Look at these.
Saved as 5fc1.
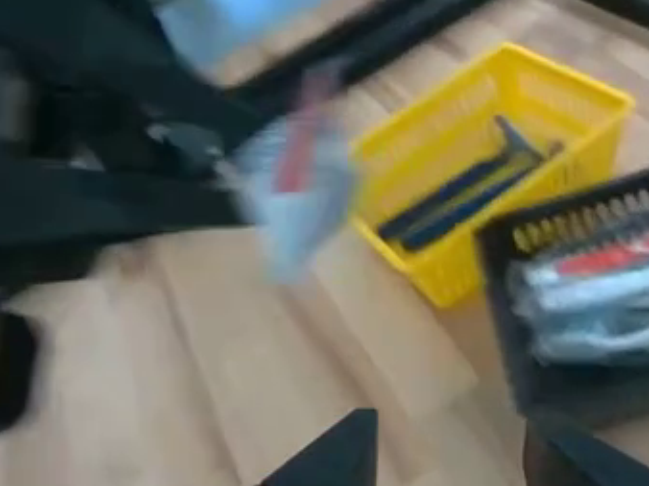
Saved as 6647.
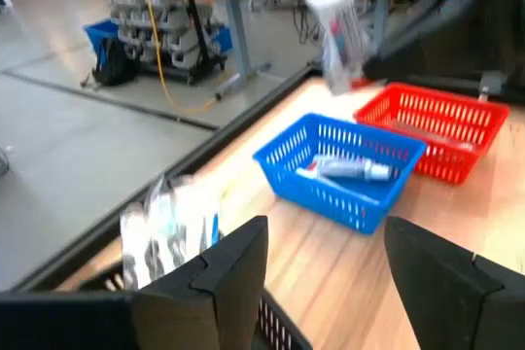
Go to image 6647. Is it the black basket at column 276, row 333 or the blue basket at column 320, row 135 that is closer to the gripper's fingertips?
The black basket.

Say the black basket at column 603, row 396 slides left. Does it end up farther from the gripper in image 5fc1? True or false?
False.

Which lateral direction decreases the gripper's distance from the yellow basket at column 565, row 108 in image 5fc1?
Right.

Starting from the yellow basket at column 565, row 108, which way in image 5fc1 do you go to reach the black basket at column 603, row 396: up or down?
Down.

